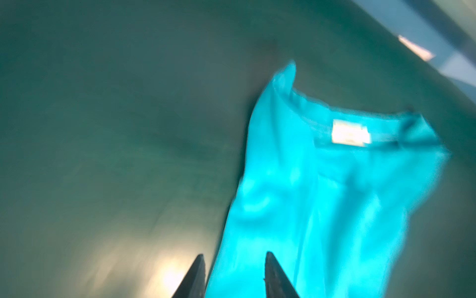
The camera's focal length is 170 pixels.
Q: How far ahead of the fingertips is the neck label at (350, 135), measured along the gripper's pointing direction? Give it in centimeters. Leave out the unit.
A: 11.4
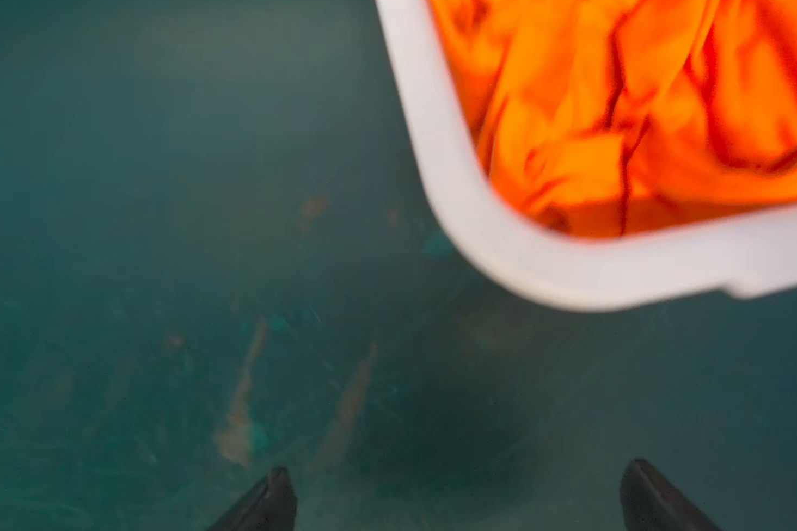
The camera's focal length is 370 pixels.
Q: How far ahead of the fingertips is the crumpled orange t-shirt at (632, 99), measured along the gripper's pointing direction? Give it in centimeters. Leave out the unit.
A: 11.4
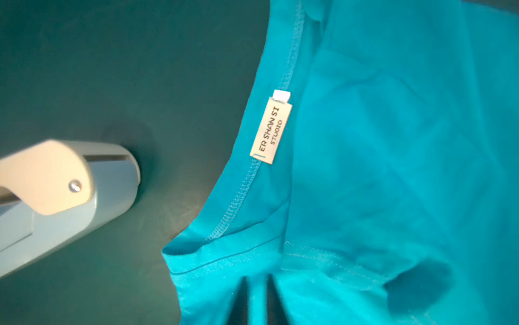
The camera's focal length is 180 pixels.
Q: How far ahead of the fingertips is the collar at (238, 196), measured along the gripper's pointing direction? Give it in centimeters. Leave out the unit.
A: 3.8
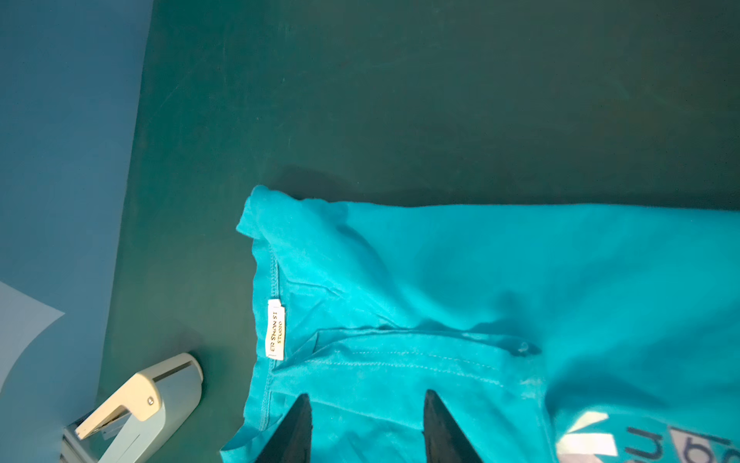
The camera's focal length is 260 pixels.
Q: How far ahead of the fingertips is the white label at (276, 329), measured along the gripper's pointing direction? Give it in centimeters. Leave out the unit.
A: 8.1
